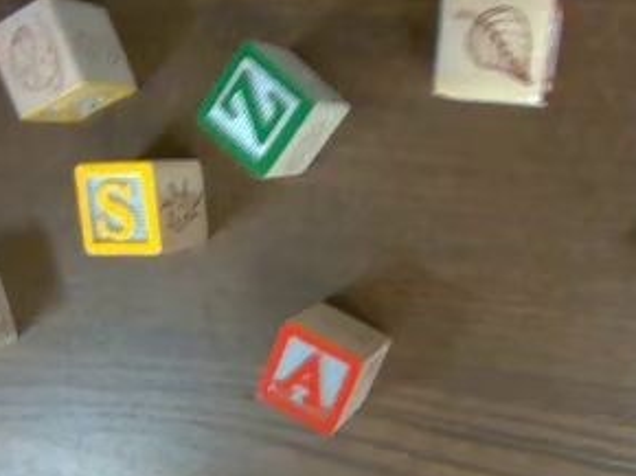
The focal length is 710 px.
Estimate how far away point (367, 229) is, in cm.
25.0
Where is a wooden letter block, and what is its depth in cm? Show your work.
Location: (503, 14)
Endpoints: (439, 36), (557, 46)
Span in the image = √((557 - 439)² + (46 - 36)²) = 118 px
Actual span ≈ 3.3 cm
Distance = focal length · actual span / span in the image = 710 · 3.3 / 118 = 19.9 cm
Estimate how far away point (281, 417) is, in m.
0.276
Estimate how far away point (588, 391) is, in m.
0.241
